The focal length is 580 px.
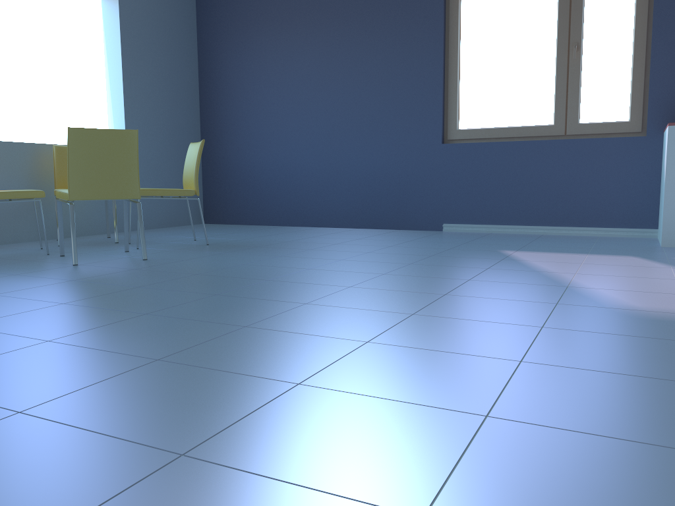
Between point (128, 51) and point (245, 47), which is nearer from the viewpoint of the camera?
point (128, 51)

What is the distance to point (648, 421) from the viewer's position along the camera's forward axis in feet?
3.33

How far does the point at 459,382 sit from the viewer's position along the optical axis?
3.99 ft

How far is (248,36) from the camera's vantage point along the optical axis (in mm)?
5462

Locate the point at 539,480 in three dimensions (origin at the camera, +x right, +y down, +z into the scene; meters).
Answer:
(0.28, 0.32, 0.82)

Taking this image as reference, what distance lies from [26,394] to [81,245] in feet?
9.97

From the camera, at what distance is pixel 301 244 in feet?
12.9

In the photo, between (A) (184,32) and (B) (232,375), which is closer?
(B) (232,375)

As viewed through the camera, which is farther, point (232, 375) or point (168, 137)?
point (168, 137)

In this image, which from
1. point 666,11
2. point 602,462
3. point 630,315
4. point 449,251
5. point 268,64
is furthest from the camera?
point 268,64

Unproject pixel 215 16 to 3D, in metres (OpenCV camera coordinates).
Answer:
(-1.17, -2.27, 5.60)

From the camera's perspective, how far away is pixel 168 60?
540cm

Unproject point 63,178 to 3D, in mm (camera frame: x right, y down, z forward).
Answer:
(-1991, -544, 4248)

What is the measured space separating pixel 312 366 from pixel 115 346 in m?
0.55

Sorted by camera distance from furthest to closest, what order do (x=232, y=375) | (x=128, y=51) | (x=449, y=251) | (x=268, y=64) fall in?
(x=268, y=64), (x=128, y=51), (x=449, y=251), (x=232, y=375)

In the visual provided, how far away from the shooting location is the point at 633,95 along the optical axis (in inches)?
163

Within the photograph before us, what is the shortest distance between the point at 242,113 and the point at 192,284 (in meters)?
3.50

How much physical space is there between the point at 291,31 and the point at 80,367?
4524 mm

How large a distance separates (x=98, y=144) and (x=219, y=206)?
9.33ft

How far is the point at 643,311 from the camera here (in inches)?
73.1

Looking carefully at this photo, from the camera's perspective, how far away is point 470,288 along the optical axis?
2.28 m

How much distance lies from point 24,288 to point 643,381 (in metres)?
2.21

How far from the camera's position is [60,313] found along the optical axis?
1.90m
